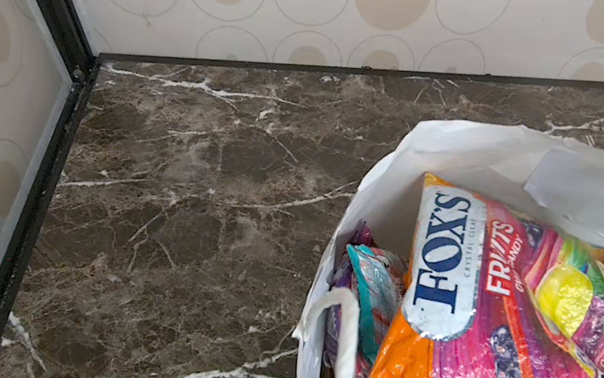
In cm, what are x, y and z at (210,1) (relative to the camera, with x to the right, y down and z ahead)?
(-12.0, -23.5, 63.3)

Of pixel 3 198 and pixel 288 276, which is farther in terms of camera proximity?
pixel 3 198

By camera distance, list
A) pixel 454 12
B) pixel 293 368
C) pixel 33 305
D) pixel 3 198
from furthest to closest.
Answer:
1. pixel 454 12
2. pixel 3 198
3. pixel 33 305
4. pixel 293 368

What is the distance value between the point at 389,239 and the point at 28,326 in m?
0.362

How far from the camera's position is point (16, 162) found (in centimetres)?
57.9

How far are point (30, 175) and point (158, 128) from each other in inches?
6.56

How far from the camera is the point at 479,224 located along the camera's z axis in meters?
0.241

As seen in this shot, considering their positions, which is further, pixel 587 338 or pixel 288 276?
pixel 288 276

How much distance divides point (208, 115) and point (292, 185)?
15.0 cm

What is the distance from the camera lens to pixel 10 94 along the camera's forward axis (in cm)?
56.3

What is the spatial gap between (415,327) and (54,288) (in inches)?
15.58

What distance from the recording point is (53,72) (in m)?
0.659

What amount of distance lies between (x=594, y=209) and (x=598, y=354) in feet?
0.260

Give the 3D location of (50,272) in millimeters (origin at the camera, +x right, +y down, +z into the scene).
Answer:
(-250, 78, 484)

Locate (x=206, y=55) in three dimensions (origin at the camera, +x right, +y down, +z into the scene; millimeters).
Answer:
(-138, -184, 699)

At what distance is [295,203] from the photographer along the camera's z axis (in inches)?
21.20

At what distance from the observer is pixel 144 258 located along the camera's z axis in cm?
49.5

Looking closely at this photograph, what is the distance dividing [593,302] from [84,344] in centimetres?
42.0

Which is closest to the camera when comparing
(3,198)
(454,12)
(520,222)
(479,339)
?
(479,339)

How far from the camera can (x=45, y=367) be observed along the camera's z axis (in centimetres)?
43.3

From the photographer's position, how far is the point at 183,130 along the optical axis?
0.595m

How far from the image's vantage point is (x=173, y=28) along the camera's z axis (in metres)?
0.666
